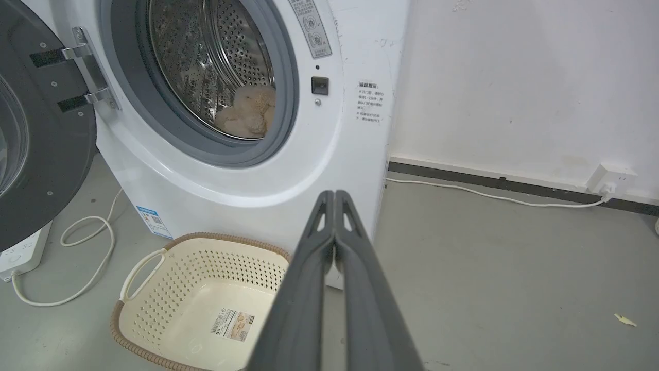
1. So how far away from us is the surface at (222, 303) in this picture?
approx. 0.582 m
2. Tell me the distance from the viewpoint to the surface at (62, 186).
approx. 0.438 m
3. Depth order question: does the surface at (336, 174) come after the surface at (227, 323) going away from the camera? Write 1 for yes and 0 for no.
0
